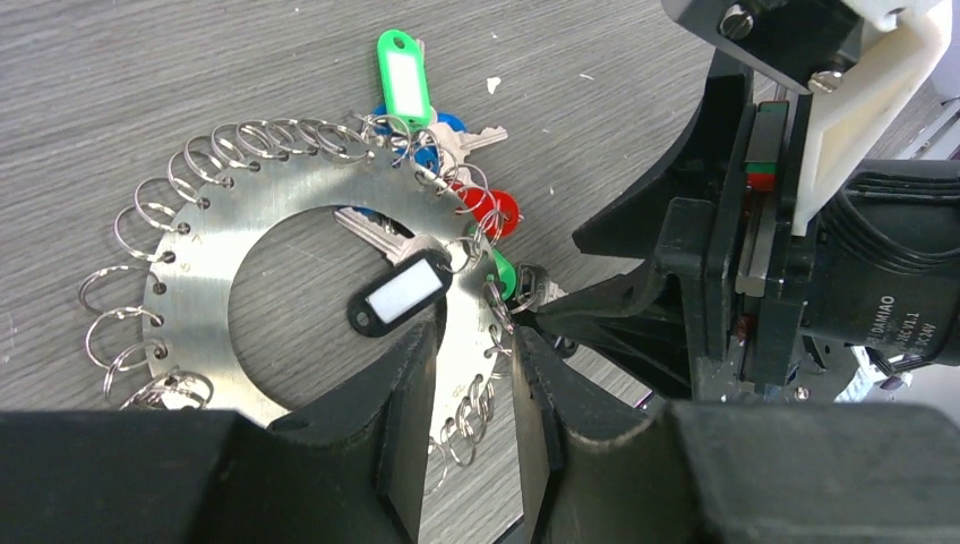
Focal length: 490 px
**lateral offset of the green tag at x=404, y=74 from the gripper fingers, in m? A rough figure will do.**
Around 0.03 m to the left.

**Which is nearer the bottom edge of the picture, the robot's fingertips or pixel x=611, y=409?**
Pixel x=611, y=409 is nearer the bottom of the picture than the robot's fingertips.

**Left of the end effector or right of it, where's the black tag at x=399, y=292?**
I'm going with left.

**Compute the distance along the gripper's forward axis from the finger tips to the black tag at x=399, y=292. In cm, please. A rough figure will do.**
Roughly 4 cm ahead of the tips.

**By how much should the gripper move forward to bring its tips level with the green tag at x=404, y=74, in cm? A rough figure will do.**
I'd say 13 cm.

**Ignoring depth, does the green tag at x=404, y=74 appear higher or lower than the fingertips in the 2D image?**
The green tag at x=404, y=74 is higher in the 2D image.

